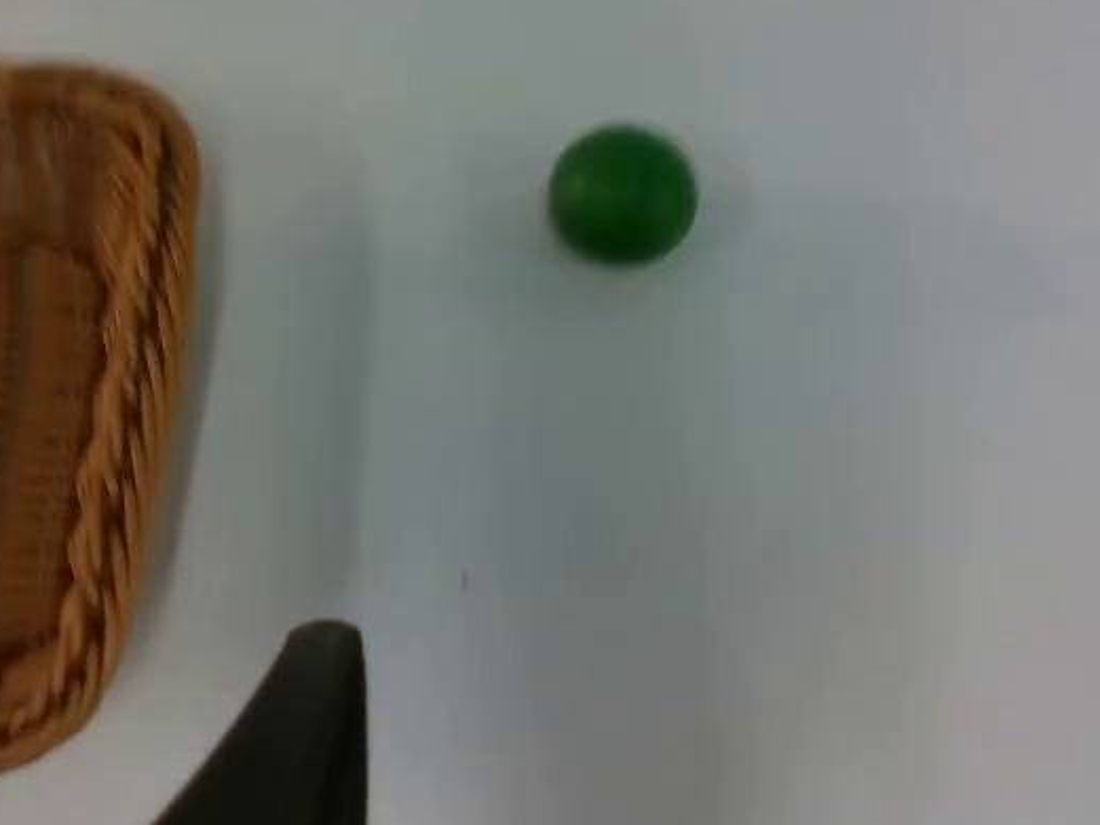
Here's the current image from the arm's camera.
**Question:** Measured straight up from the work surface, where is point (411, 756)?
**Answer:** 0.0 cm

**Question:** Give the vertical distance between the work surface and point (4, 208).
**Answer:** 2.1 cm

